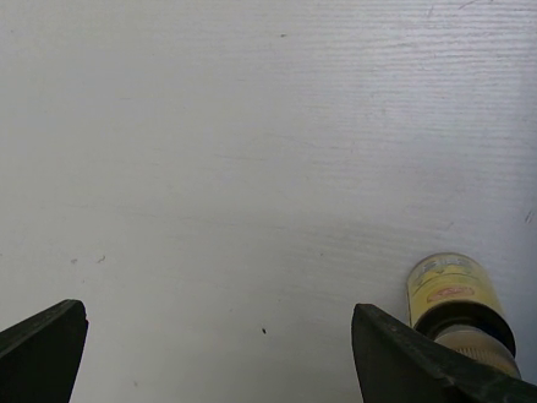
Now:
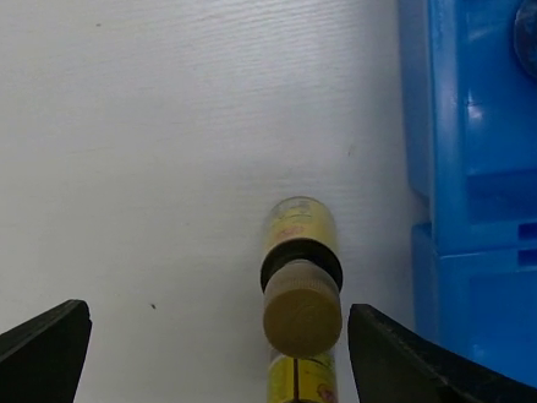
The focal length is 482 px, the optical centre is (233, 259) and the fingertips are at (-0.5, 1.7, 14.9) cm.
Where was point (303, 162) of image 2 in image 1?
[469, 217]
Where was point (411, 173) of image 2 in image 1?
out of view
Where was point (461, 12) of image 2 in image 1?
out of view
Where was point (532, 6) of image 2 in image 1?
out of view
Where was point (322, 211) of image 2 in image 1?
[484, 275]
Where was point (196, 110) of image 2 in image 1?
[361, 139]
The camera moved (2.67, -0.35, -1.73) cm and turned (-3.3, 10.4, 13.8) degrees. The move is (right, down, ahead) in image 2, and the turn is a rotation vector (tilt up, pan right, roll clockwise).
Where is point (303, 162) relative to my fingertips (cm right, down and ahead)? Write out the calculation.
Same point in image 1: (469, 217)
Lens distortion: small
Without the rotation = (469, 217) rotated by (3.3, -10.4, -13.8) degrees = (352, 151)
Shift in x = 352 - 303 = 49 px
Pixels from centre = 352 - 233 = 119 px
Depth = (focal length × move right - pixels from centre × move ahead) / shift = (482 × 2.67 - 119 × (-1.73)) / 49 = (1286.94 - (-205.87)) / 49 = 1492.81 / 49 = 30.5 cm
Right of the camera = (x - centre x) × depth / focal length = (303 - 233) × 30.5 / 482 = 4.4 cm
Down from the camera = (y - centre y) × depth / focal length = (162 - 259) × 30.5 / 482 = -6.1 cm
From the fingertips = (right, down, depth) - fingertips = (4.4, -6.1, 30.5) - (-0.5, 1.7, 14.9) = (4.9, -7.8, 15.6) cm
Would the fingertips close on that exact spot? no
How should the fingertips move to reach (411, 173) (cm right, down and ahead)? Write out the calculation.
Same point in image 1: out of view, so can't triangulate
Depth ≈ 28.4 cm
Right of the camera = (x - centre x) × depth / focal length = (411 - 233) × 28.4 / 482 = 10.5 cm
Down from the camera = (y - centre y) × depth / focal length = (173 - 259) × 28.4 / 482 = -5.1 cm
From the fingertips = (right, down, depth) - fingertips = (10.5, -5.1, 28.4) - (-0.5, 1.7, 14.9) = (11.0, -6.8, 13.5) cm
Would the fingertips close on that exact spot? no
